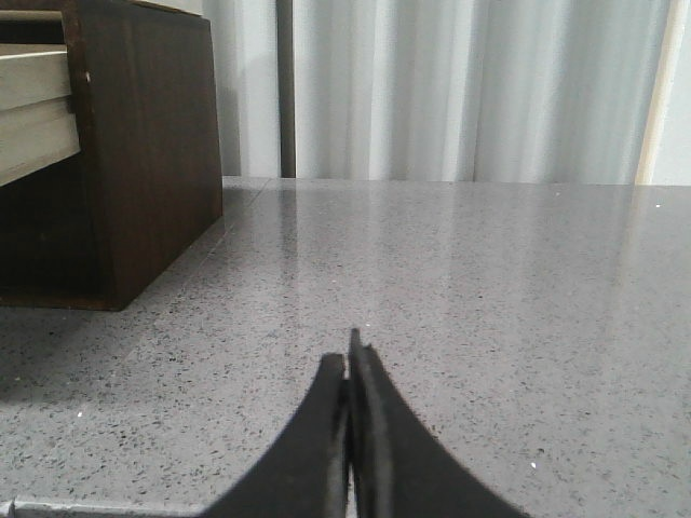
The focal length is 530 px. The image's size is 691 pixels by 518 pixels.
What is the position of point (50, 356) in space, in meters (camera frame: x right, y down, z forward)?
(-0.177, 0.067, 0.326)

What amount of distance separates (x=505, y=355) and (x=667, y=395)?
0.288ft

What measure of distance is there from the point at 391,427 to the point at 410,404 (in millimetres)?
215

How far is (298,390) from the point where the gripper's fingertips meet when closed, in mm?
189

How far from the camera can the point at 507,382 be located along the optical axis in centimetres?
30.7

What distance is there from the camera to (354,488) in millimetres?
102

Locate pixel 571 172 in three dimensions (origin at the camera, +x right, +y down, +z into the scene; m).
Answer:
(0.339, -0.110, 0.791)

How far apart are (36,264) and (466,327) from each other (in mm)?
302

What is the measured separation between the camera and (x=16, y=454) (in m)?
0.248

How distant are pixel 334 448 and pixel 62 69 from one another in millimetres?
322

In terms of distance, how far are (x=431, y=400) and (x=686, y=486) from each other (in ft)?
0.389

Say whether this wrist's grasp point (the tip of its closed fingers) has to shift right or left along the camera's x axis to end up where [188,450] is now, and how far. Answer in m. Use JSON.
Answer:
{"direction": "left", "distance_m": 0.075}

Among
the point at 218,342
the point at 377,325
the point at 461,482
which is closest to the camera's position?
the point at 461,482

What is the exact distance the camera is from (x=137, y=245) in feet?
1.312

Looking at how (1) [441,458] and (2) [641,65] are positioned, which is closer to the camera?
(1) [441,458]

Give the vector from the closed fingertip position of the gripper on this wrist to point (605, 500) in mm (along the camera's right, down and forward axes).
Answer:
(108, 75, 110)

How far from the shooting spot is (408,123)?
30.17 inches

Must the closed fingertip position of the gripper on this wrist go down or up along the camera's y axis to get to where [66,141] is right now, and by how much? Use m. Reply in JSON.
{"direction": "up", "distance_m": 0.096}

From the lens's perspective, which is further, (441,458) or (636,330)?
(636,330)

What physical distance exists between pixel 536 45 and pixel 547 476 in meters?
0.641

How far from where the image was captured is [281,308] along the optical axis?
1.284 ft

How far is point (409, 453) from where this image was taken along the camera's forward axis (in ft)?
0.244

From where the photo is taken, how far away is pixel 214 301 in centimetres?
40.1

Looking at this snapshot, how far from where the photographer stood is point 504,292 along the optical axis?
1.392 feet

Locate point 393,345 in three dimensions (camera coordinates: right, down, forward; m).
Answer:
(0.033, 0.064, 0.344)

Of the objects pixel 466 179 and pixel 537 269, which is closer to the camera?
pixel 537 269

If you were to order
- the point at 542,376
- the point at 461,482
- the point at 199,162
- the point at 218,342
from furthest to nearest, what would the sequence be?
1. the point at 199,162
2. the point at 218,342
3. the point at 542,376
4. the point at 461,482
